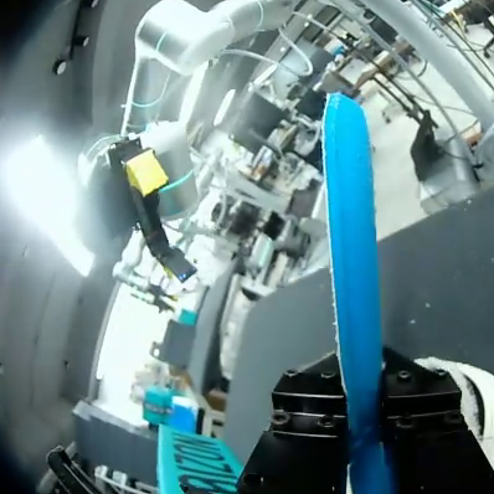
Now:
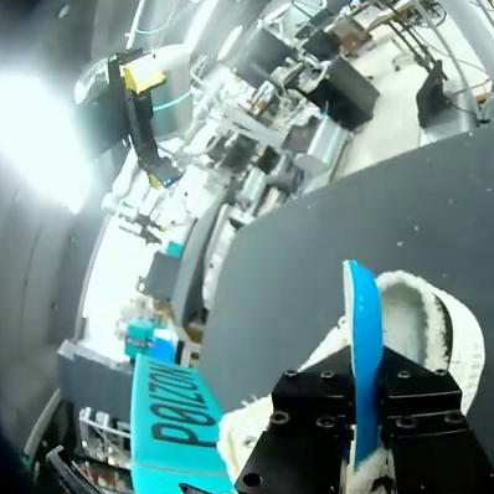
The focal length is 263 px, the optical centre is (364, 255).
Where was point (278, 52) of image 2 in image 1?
[272, 117]
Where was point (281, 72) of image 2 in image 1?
[277, 135]
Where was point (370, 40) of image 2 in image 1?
[358, 94]
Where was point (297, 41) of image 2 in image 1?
[288, 102]
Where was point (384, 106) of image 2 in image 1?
[380, 161]
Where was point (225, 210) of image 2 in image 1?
[236, 280]
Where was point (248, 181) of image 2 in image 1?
[256, 247]
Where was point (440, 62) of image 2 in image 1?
[427, 112]
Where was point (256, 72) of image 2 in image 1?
[253, 138]
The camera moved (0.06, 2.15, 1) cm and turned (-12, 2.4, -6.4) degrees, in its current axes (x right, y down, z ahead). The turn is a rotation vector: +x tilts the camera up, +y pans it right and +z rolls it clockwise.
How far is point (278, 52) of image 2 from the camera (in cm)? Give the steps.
In image 1: (272, 117)
Lens distortion: too large to triangulate
Depth ≈ 151.9 cm
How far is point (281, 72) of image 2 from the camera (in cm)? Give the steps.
In image 1: (277, 135)
Lens distortion: too large to triangulate
Depth ≈ 175.6 cm
